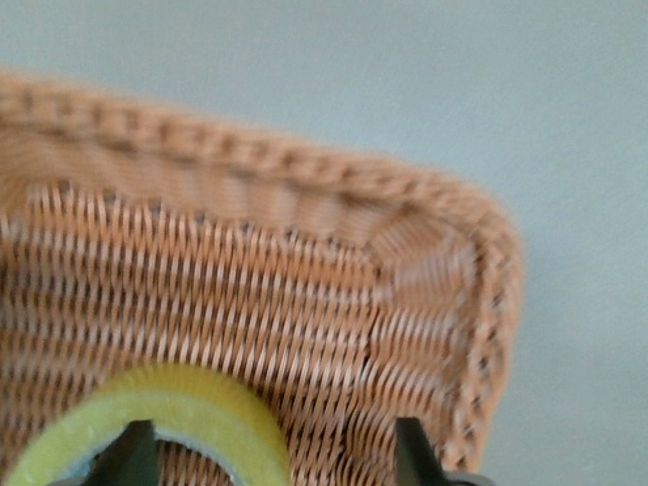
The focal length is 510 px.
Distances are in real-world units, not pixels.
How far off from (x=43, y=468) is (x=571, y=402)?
0.773 feet

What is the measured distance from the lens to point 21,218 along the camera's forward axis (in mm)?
215

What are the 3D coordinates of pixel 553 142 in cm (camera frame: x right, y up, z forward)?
(11.1, 4.9, 25.0)

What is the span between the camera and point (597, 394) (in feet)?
0.831

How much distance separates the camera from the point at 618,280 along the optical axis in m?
0.255

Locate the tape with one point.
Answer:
(190, 405)

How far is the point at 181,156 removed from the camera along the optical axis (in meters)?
0.171

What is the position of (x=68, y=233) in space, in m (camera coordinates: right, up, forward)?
(-0.112, 0.004, 0.217)

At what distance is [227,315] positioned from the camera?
0.228 m

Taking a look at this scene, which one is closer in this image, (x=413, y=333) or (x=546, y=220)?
(x=413, y=333)

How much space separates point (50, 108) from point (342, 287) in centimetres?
13.4

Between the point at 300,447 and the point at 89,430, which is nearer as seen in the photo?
the point at 89,430

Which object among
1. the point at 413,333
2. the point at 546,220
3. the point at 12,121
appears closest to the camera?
the point at 12,121

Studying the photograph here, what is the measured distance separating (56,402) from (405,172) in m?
0.182

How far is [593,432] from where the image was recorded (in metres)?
0.253

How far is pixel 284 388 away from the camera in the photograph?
0.756 feet

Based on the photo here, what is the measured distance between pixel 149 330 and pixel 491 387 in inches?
5.72

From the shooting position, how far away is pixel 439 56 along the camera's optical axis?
242 millimetres
